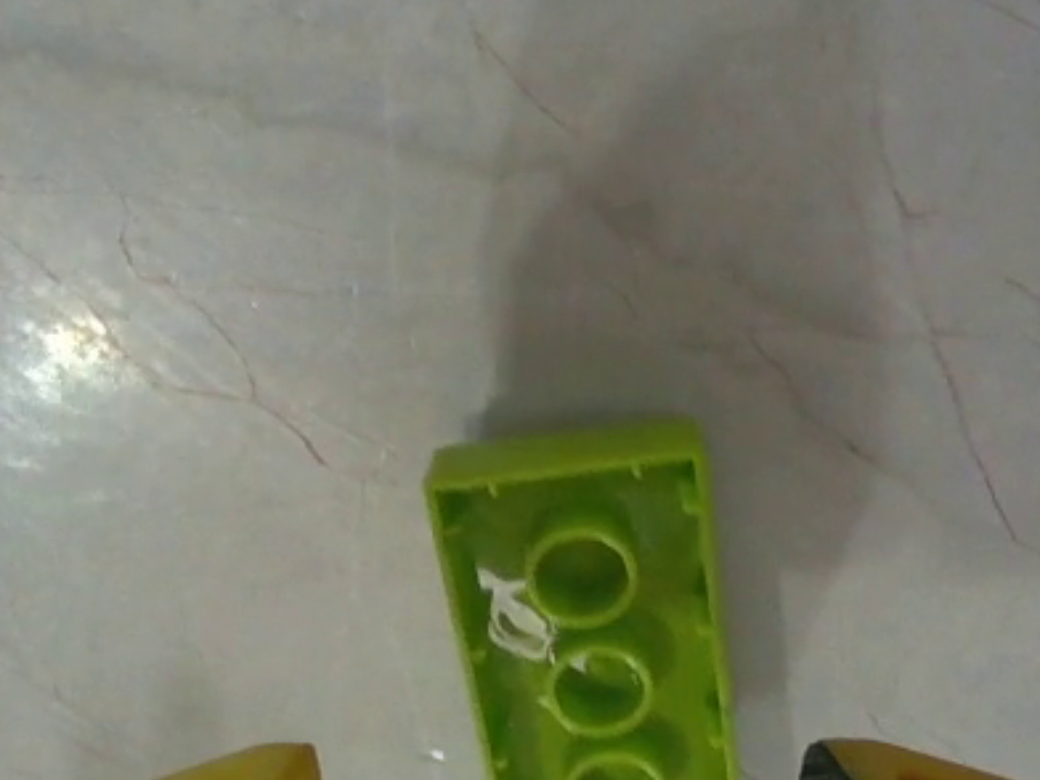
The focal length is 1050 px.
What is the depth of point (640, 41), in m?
0.11
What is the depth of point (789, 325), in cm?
12.2
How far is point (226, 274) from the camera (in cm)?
12.2
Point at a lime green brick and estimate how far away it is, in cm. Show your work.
Location: (574, 537)
Opposite edges: (469, 678), (722, 650)
Size in the image = √((722 - 469)² + (678 - 650)²) = 255 px
True size ≈ 3.0 cm
Distance from the camera = focal length × true size / size in the image = 1050 × 3.0 / 255 = 12.4 cm
